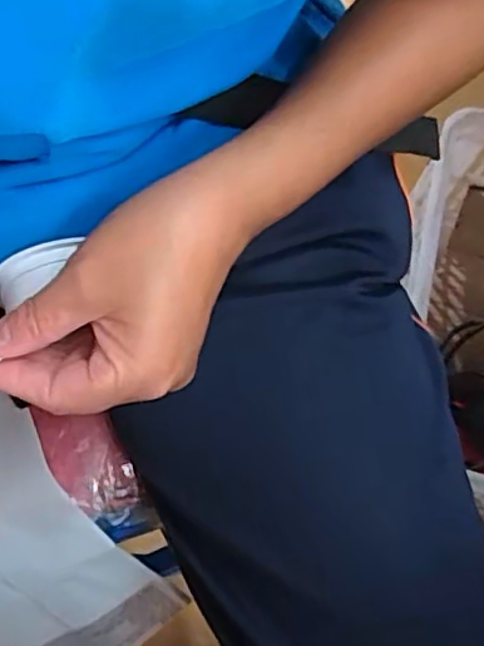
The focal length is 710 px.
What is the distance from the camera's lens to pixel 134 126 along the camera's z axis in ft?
0.935

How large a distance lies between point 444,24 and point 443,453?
7.72 inches

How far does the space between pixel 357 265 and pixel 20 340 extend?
172 mm

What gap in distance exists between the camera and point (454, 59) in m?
0.291

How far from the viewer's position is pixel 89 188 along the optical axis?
29.2 centimetres

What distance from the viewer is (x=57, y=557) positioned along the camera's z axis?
41.8 cm

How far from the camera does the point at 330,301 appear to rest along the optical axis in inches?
13.43

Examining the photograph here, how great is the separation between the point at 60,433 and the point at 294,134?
0.245 m

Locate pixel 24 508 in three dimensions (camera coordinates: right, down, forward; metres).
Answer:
(-0.126, 0.105, 0.415)

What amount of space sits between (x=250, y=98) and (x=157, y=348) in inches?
5.41

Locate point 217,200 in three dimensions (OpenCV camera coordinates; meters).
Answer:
(-0.009, -0.047, 0.260)

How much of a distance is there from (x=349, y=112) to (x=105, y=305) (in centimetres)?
12.3

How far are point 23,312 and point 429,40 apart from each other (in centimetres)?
19.7

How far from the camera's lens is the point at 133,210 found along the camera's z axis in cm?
26.2

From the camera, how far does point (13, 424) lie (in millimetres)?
421

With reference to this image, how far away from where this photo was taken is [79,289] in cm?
25.7

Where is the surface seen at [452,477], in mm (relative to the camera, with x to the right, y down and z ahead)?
(99, 71, 347)

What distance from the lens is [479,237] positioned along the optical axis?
34.55 inches
